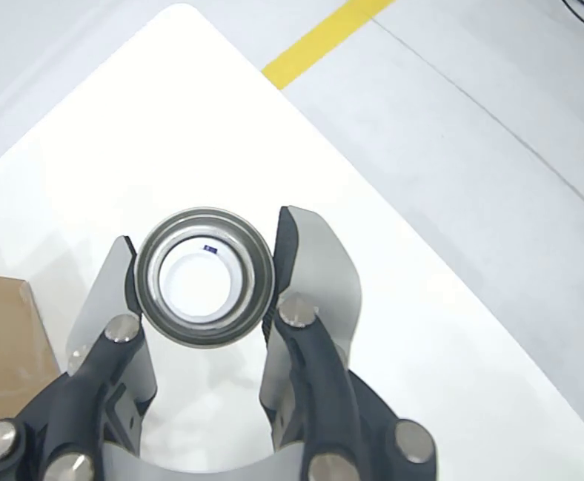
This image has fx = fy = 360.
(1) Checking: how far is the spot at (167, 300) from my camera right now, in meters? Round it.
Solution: 0.10
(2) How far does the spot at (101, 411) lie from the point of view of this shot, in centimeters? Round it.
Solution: 7
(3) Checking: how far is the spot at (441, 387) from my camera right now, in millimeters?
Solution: 281
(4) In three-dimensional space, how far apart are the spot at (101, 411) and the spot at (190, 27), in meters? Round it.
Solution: 0.39
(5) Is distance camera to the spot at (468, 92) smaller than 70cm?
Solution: nope
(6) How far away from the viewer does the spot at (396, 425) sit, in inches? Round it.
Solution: 3
